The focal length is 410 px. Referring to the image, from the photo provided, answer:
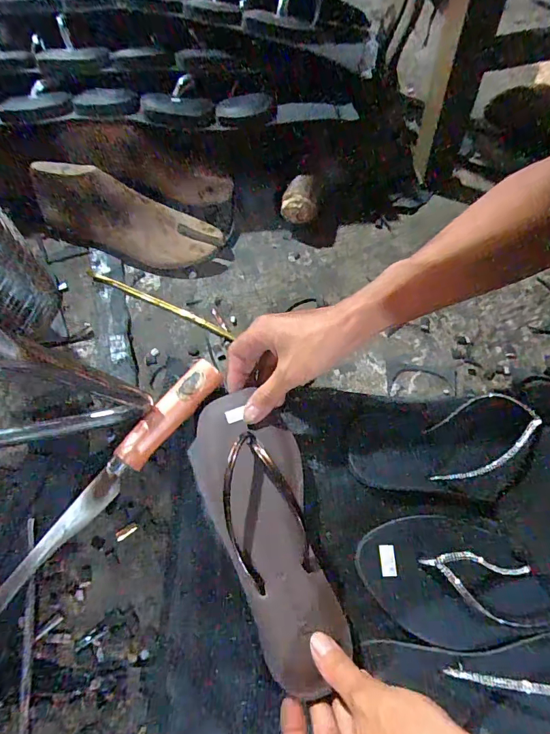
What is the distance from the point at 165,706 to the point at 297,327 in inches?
12.40

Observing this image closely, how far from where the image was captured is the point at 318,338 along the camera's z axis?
346mm

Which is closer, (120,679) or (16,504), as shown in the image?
(120,679)

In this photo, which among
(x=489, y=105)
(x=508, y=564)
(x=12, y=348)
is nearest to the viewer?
(x=508, y=564)

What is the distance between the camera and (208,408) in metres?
0.396

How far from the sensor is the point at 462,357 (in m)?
0.475

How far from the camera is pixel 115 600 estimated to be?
35.4 centimetres

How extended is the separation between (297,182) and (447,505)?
407mm

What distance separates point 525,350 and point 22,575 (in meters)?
0.567

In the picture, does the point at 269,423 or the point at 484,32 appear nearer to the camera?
the point at 269,423

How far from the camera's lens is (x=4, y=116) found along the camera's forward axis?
0.464 metres

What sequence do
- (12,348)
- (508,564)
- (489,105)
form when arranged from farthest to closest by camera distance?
1. (489,105)
2. (12,348)
3. (508,564)

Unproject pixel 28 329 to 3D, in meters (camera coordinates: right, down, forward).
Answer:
(-0.286, -0.044, 0.476)

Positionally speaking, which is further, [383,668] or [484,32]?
[484,32]

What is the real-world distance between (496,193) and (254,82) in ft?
1.273

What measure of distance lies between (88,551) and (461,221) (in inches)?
17.22

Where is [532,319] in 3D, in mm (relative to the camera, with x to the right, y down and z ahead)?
(313, -57, 499)

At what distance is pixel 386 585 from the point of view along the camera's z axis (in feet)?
1.135

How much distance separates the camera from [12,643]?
339 mm

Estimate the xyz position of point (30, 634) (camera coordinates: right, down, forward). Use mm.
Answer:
(-203, 222, 341)

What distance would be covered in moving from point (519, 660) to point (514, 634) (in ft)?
0.057

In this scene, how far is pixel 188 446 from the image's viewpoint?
0.395 m

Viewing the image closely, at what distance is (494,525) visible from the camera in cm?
37.2
